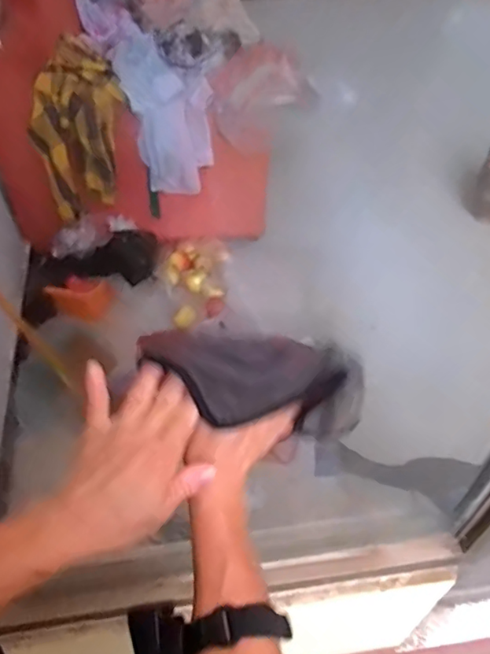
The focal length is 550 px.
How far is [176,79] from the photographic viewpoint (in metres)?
1.711

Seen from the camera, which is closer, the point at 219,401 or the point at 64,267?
the point at 219,401

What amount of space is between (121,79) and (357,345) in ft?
4.106

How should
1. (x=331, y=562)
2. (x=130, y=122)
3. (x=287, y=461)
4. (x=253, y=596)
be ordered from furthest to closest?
(x=130, y=122) > (x=287, y=461) > (x=331, y=562) > (x=253, y=596)

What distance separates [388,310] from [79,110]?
131.3 cm

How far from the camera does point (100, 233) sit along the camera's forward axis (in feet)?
5.985

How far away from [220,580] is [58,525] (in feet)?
0.408

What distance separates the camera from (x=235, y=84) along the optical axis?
1768mm

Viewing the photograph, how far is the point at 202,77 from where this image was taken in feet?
5.647

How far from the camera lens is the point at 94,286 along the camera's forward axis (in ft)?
6.007

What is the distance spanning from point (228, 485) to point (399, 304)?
1.891 metres

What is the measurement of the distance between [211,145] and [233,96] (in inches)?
6.52

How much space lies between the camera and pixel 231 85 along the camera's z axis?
5.803 feet

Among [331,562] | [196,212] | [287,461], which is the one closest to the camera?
[331,562]

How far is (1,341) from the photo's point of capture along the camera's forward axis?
5.444 ft

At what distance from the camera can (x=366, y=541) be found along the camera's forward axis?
0.839 metres

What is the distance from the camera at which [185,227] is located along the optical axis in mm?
2002

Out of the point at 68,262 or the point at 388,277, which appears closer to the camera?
the point at 68,262

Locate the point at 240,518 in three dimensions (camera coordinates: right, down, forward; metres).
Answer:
(-0.004, 0.154, 0.429)

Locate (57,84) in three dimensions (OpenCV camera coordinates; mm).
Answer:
(-525, -671, 1646)

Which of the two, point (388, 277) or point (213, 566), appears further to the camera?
point (388, 277)

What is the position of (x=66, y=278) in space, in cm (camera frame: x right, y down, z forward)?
(-57.6, -14.6, 182.5)

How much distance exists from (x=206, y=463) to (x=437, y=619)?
1168 millimetres
